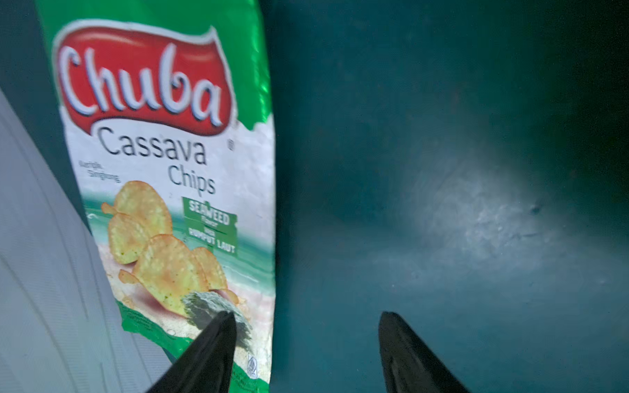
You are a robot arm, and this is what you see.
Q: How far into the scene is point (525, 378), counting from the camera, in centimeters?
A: That's 13.6 centimeters.
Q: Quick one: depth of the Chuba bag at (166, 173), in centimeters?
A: Approximately 15.3 centimeters.
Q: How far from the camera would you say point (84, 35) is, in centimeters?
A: About 12.6 centimeters from the camera.
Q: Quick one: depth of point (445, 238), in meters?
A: It's 0.128 meters away.
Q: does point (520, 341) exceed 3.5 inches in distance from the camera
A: yes
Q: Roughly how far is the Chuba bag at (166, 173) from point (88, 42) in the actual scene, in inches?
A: Approximately 3.0 inches.
